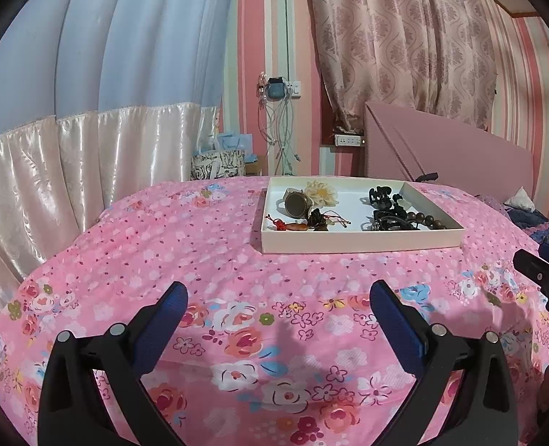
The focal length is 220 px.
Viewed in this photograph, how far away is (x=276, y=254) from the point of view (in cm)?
28.6

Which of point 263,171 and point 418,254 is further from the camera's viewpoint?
point 263,171

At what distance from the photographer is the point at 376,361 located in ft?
0.46

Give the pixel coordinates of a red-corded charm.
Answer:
(288, 226)

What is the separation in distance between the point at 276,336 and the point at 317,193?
0.30m

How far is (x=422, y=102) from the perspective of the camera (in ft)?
3.20

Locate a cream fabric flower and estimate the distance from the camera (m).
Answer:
(320,193), 0.418 m

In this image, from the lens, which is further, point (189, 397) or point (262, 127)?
point (262, 127)

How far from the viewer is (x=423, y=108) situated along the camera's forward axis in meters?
0.99

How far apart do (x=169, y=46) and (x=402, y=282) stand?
32.12 inches

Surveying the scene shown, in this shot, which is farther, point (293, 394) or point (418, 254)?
point (418, 254)

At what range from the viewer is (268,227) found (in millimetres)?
338

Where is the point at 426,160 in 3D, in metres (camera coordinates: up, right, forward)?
(0.358, 0.875, 1.025)

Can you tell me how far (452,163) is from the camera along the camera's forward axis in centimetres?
101.7

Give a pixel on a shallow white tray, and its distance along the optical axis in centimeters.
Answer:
[360, 244], 27.7 centimeters

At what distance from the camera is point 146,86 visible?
18.27 inches

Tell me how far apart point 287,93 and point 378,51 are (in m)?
0.60

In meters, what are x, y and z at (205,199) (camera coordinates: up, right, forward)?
(0.049, -0.142, 0.443)

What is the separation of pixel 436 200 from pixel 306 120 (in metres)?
0.86

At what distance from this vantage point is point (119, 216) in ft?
1.24
